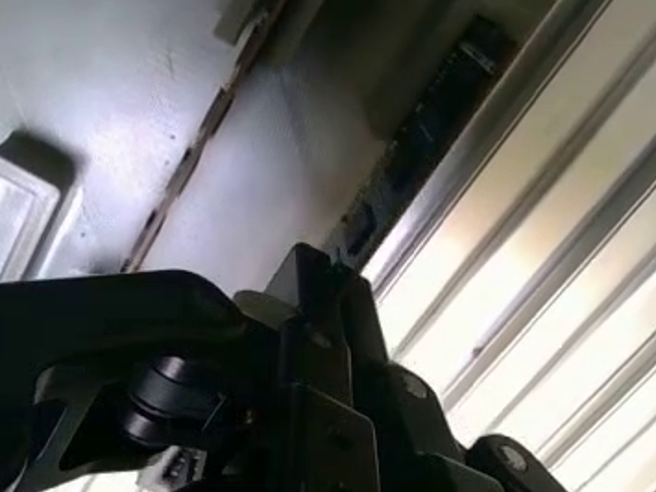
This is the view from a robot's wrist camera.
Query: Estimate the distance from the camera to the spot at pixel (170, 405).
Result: 10.4 centimeters
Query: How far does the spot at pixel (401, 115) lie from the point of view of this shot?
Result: 16.9 centimeters
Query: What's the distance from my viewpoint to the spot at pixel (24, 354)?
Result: 8.2 centimeters
